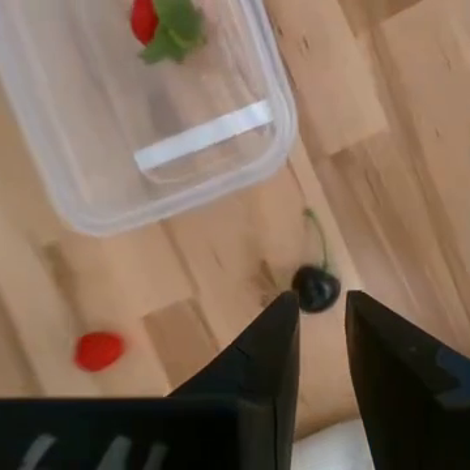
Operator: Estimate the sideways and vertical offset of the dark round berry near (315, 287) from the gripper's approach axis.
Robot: 0.5 cm to the right, 4.8 cm down
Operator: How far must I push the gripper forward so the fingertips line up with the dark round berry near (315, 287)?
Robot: 10.5 cm
